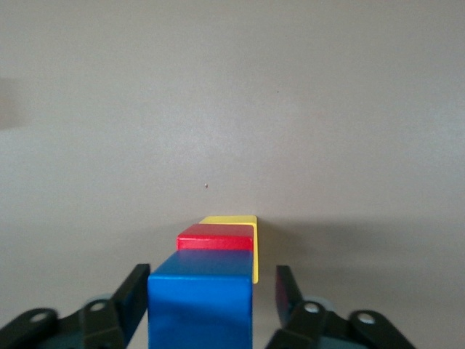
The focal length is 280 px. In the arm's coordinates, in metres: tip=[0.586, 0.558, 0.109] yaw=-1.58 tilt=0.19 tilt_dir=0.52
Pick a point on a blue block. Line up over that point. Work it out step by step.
Blue block: at (200, 298)
Going straight down, the gripper lands at: (215, 278)
Offset right in the picture ≈ -0.002 m
Offset up in the picture ≈ 0.002 m
Picture right, in the arm's axes = (cos(yaw), sin(yaw)) = (cos(-1.58), sin(-1.58)) = (-0.009, -1.000)
Picture up, in the arm's axes = (-sin(yaw), cos(yaw)) = (1.000, -0.009)
Move = offset right × picture right + offset up × picture up = -0.002 × (-0.009, -1.000) + 0.002 × (1.000, -0.009) = (0.002, 0.002) m
Goal = tip + move = (0.586, 0.558) + (0.002, 0.002) = (0.588, 0.560) m
Distance to move = √(0.002² + 0.002²) = 0.003 m
Already lined up (within 0.02 m)? 0.003 < 0.02, so yes
